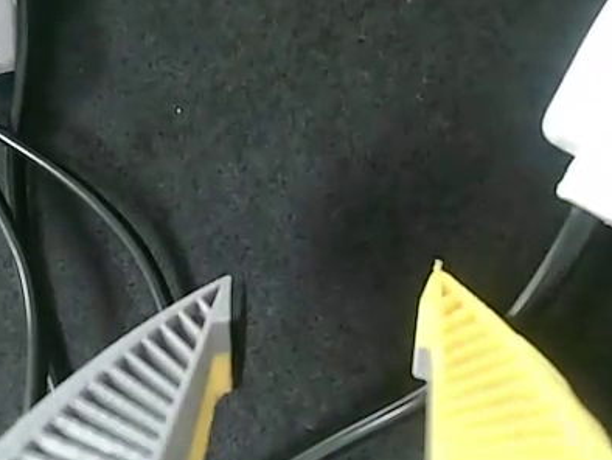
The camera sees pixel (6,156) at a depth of 6.4 inches.
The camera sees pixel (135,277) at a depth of 6.1 inches.
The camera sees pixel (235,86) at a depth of 5.7 inches.
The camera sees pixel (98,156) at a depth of 6.1 inches.
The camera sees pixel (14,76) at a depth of 6.2 inches.
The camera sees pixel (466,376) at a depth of 4.4 inches.
